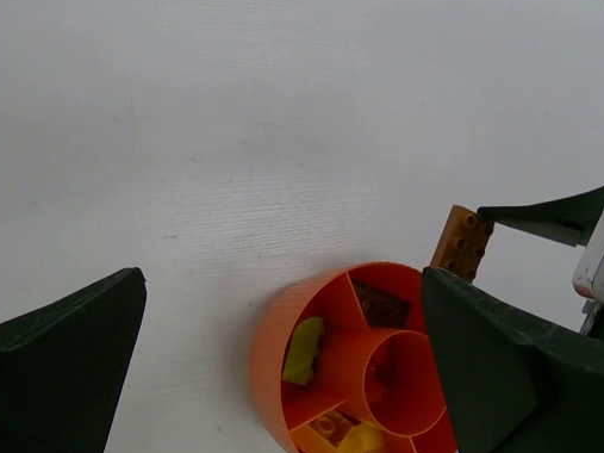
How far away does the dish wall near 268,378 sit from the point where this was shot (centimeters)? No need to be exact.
29 centimeters
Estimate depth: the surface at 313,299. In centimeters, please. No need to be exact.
34 centimeters
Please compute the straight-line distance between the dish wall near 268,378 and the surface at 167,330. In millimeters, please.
96 millimeters
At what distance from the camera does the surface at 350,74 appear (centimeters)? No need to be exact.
44 centimeters
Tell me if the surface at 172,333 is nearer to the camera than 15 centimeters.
nope
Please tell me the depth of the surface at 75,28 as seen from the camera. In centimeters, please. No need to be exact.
35 centimeters
